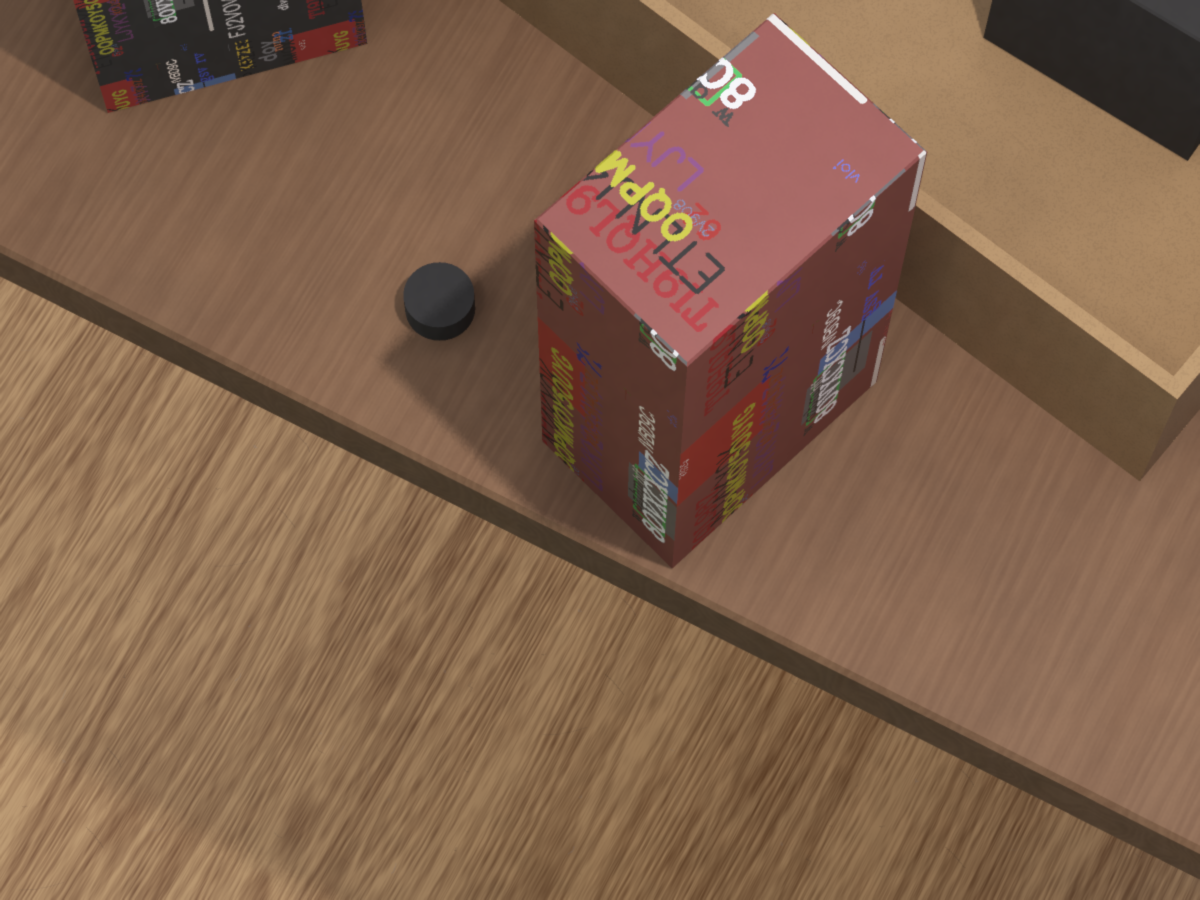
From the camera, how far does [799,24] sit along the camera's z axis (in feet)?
3.782

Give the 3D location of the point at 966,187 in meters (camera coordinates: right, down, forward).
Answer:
(0.128, -0.092, 1.130)

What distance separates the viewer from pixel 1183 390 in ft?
3.365

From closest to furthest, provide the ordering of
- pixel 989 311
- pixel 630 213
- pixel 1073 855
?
1. pixel 630 213
2. pixel 989 311
3. pixel 1073 855

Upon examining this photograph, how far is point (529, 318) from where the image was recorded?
3.659 ft

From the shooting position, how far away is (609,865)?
1.825m

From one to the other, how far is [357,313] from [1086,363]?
0.250 meters

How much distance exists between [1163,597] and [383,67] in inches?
13.00

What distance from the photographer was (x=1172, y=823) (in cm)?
105.3

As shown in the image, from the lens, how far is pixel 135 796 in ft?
6.033

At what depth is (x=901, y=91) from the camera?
1.144 meters

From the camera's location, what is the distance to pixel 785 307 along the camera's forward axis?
94.9 cm

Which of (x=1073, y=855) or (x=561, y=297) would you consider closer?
(x=561, y=297)

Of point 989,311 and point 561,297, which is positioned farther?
point 989,311

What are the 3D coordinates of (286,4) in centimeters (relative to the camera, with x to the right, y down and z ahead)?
(-10.7, -15.2, 111.0)

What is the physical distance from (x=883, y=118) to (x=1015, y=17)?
0.198 meters

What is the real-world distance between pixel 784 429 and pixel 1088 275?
13.5 cm
